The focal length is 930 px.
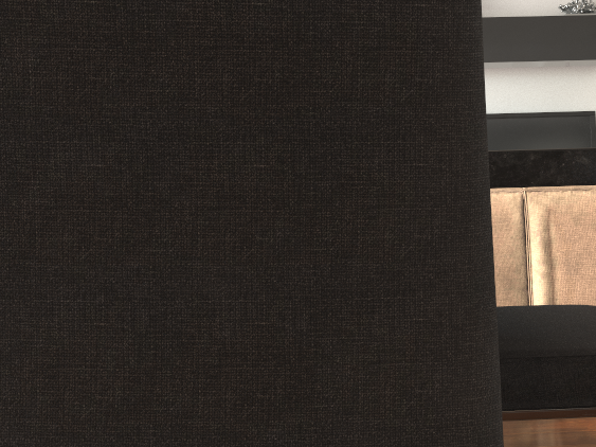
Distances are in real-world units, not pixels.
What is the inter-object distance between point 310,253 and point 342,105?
0.09m

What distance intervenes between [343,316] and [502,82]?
647 centimetres

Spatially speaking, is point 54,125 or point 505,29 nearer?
point 54,125

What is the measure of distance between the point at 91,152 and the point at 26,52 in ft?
0.22

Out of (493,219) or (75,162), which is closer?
(75,162)

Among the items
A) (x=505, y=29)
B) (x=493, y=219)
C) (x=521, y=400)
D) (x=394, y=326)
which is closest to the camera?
(x=394, y=326)

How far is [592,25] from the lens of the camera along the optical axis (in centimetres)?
634

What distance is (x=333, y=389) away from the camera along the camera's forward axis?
1.91 ft

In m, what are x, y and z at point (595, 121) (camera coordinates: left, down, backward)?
(-2.17, -0.74, -6.62)

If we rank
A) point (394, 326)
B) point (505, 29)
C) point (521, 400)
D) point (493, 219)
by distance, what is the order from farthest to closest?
point (505, 29), point (493, 219), point (521, 400), point (394, 326)

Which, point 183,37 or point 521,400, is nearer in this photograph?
point 183,37

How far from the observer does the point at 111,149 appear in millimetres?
563

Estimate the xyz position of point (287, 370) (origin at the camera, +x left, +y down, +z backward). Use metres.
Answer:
(0.01, 0.09, -0.58)

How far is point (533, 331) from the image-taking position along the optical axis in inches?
55.4

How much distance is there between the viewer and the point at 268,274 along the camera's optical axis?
574mm

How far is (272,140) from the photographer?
0.56 meters

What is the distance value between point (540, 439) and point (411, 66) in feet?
7.09

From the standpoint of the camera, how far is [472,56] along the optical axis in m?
0.55

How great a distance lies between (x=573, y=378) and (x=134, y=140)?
2.88 ft

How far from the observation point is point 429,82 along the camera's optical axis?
0.55m

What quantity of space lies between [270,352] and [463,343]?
0.12 metres

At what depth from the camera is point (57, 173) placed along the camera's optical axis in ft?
1.86

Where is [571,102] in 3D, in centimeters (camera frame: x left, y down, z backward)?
(-204, -90, -676)
